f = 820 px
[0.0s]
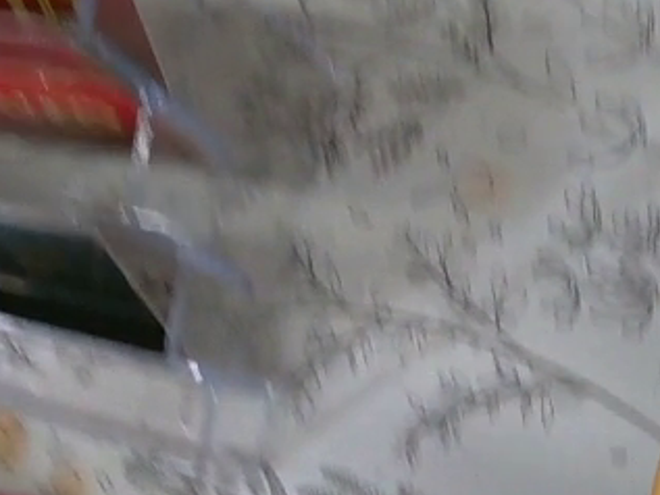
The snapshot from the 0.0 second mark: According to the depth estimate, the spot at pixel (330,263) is 20 centimeters from the camera.
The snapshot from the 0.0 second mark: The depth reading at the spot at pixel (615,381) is 17 centimeters.
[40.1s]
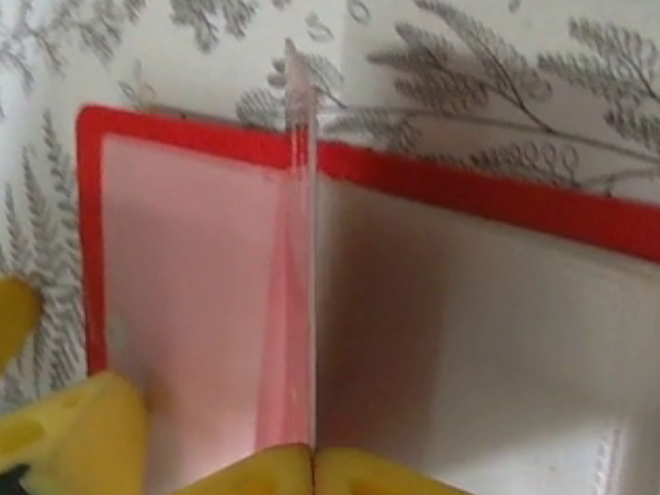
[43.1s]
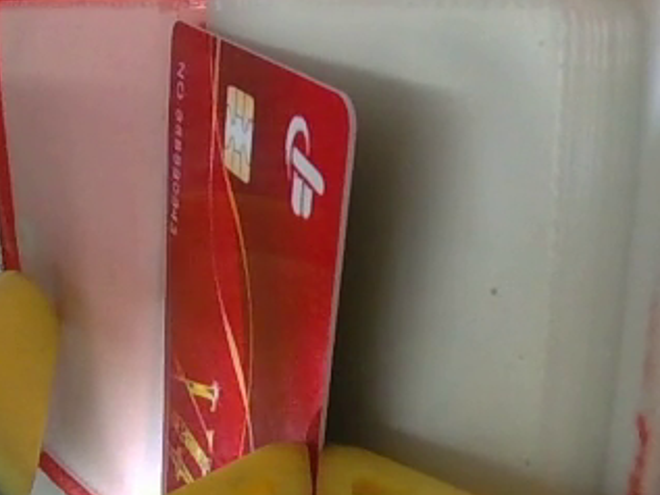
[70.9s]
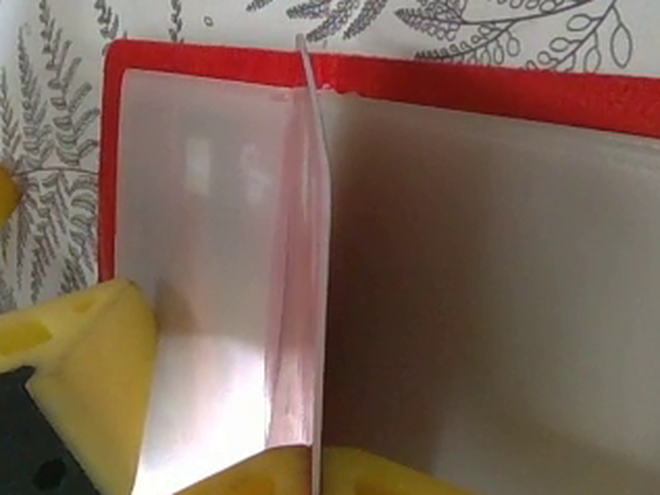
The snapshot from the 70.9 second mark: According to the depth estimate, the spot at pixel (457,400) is 11 centimeters from the camera.
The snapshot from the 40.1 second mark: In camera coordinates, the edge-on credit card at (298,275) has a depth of 15 centimeters.
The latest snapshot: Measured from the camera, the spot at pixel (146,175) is 17 centimeters away.
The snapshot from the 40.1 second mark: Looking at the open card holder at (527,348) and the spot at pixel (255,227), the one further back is the spot at pixel (255,227).
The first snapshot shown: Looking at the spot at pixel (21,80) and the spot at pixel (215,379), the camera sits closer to the spot at pixel (21,80).
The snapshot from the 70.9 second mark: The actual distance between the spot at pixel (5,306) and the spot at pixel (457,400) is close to 19 centimeters.
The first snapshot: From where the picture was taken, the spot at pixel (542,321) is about 18 centimeters away.
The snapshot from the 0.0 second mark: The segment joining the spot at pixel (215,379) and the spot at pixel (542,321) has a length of 8 centimeters.
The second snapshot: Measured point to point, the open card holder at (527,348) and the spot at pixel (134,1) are 13 centimeters apart.
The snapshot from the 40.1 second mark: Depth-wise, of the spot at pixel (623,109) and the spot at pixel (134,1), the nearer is the spot at pixel (623,109).
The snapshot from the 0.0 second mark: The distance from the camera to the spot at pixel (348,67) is 20 centimeters.
